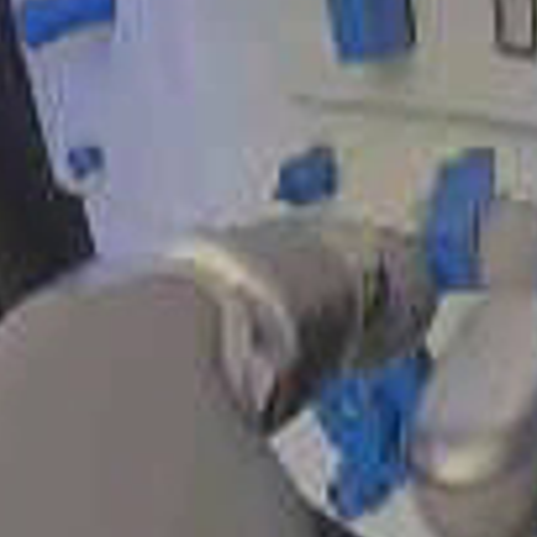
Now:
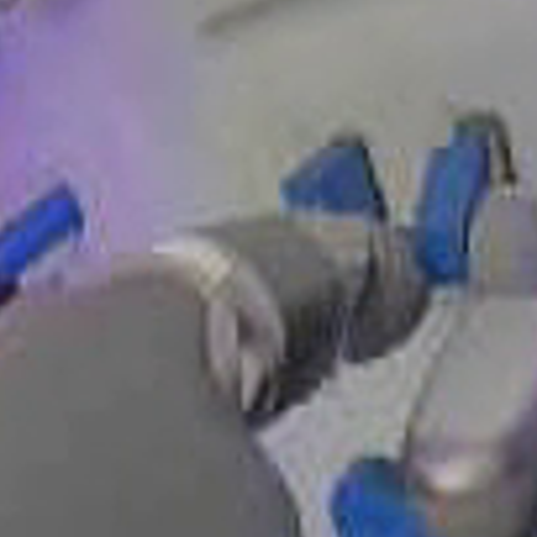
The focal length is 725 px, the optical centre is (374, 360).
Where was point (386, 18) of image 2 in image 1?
out of view
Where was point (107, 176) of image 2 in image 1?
out of view
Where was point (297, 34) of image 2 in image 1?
out of view
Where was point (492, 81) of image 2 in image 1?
out of view
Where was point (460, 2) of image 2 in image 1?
out of view
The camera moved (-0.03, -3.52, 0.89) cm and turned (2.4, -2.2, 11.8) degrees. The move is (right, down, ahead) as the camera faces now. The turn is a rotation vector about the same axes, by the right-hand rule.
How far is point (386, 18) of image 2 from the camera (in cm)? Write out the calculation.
Match in image 1: out of view, so can't triangulate
Estimated depth ≈ 14.4 cm
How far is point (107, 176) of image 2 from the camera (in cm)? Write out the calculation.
Match in image 1: out of view, so can't triangulate
Estimated depth ≈ 25.0 cm
